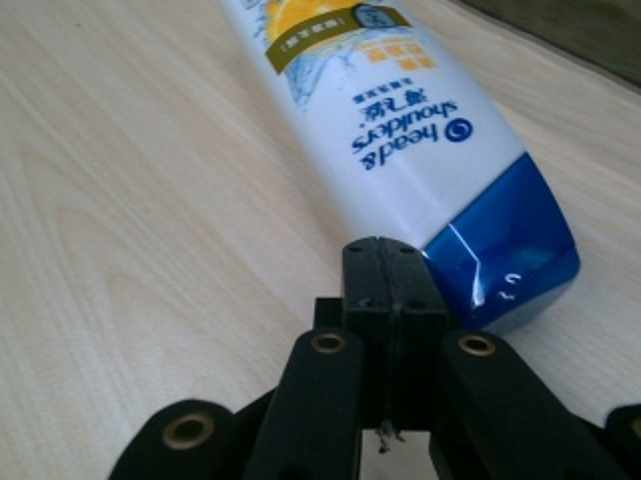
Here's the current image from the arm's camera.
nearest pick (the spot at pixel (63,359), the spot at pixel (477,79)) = spot at pixel (63,359)
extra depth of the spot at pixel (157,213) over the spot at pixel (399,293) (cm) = 8.5
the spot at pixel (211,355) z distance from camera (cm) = 13.5
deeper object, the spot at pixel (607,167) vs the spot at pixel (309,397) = spot at pixel (607,167)
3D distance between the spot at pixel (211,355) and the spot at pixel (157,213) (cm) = 6.0
